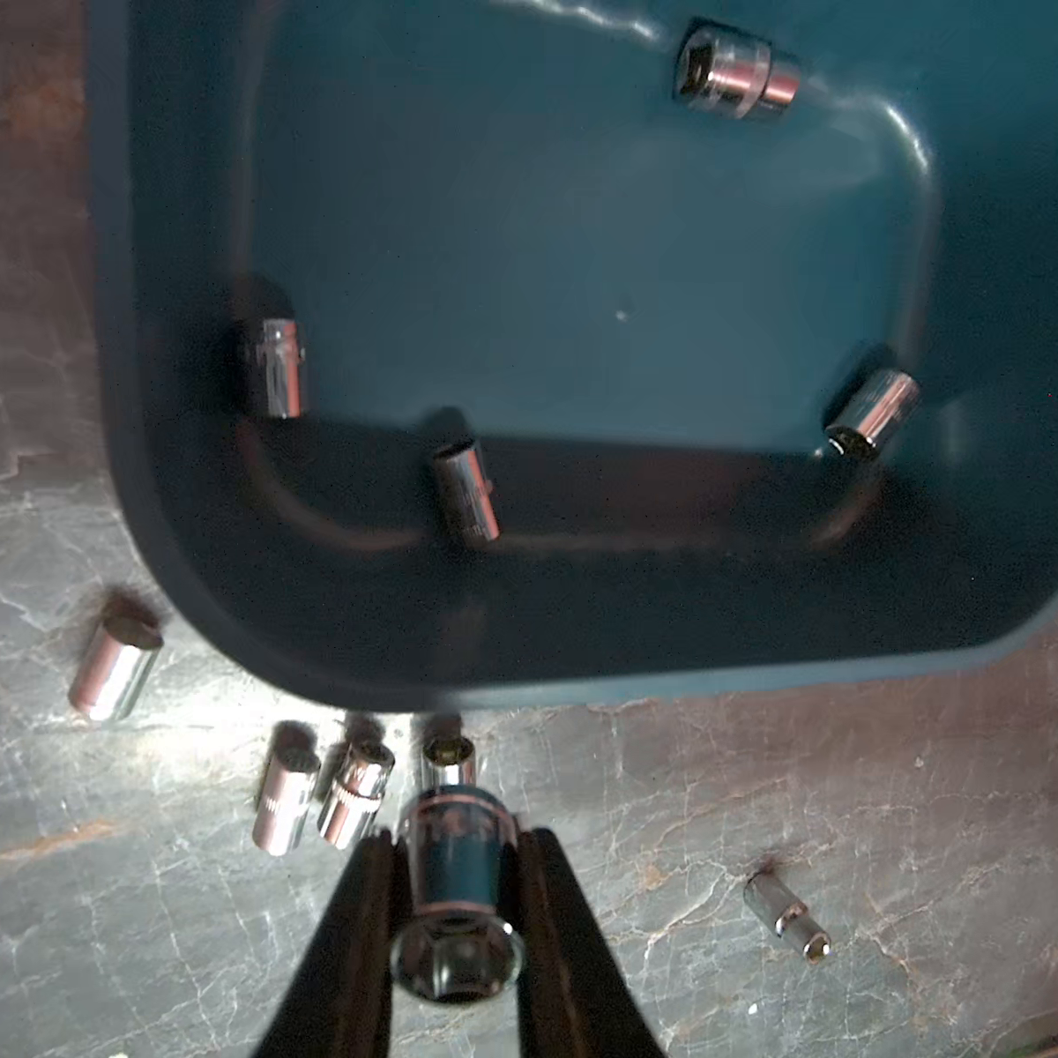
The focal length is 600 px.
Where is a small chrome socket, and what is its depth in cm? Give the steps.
Pixel: (734, 78)
Opposite edges: (678, 60), (797, 90)
Span in pixels = √((797 - 678)² + (90 - 60)²) = 123 px
Real span ≈ 3.4 cm
Distance = focal length × real span / span in pixels = 600 × 3.4 / 123 = 16.6 cm
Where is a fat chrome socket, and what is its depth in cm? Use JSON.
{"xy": [364, 773], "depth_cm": 17.1}
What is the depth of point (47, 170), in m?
0.13
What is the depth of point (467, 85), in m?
0.15
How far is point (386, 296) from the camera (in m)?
0.15
